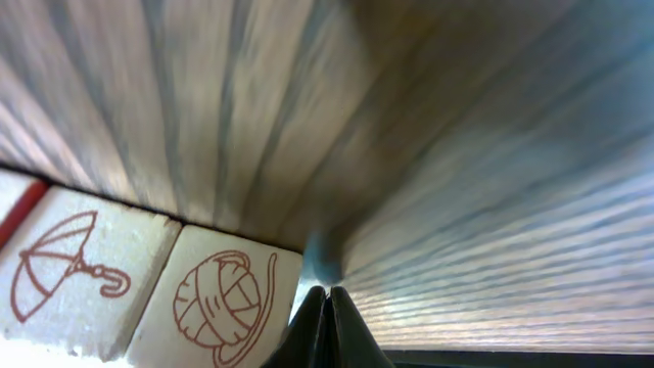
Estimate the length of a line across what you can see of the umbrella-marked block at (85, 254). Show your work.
Physical span: about 3.2 cm
Edge pixels: (60, 347), (101, 199)
Span in the image = sqrt((101 - 60)^2 + (347 - 199)^2) = 154 px
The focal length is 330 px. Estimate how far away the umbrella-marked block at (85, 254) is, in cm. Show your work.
Depth = focal length * physical span / span in the image = 330 * 3.2 / 154 = 6.9 cm
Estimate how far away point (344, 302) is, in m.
0.079
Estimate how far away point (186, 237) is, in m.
0.079
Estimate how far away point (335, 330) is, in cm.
6.8
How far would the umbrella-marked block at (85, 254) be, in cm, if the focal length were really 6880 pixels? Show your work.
Depth = focal length * physical span / span in the image = 6880 * 3.2 / 154 = 143.0 cm
